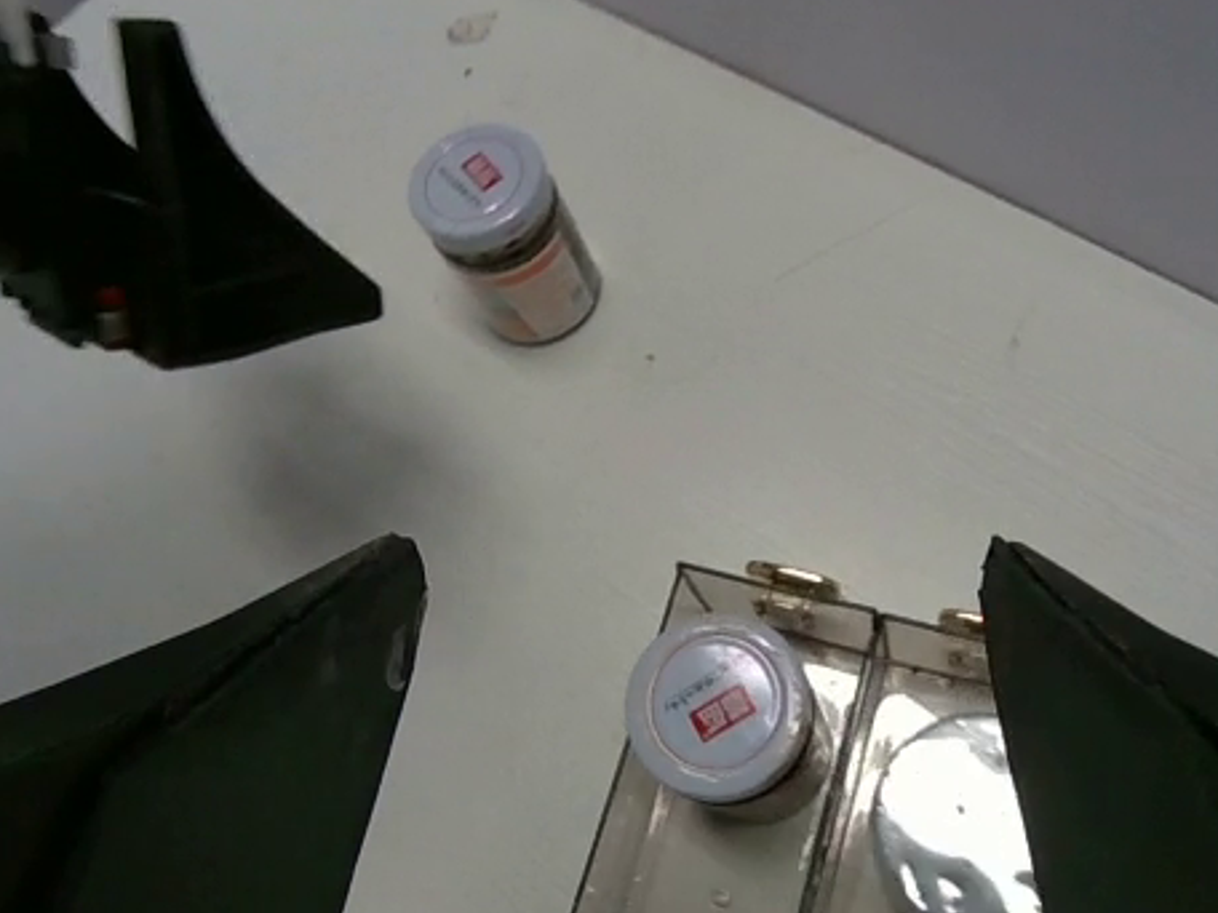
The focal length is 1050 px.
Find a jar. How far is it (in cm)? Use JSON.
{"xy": [487, 204], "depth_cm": 44.8}
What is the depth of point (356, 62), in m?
0.632
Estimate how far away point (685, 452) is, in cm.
49.2
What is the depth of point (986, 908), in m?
0.258
